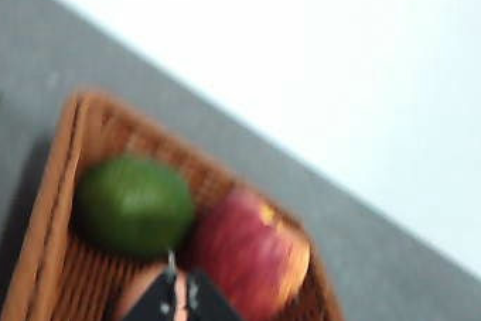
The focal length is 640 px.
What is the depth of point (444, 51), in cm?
76.1
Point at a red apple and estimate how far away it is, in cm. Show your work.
Location: (245, 246)
Edges: (208, 212), (293, 297)
Size in the image = sqrt((293 - 208)**2 + (297 - 212)**2) = 120 px
Physical size ~ 6.9 cm
Distance from the camera = focal length * physical size / size in the image = 640 * 6.9 / 120 = 36.8 cm
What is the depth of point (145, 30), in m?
0.742
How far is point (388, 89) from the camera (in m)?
0.783
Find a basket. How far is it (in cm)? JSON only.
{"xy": [41, 314], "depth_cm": 22.6}
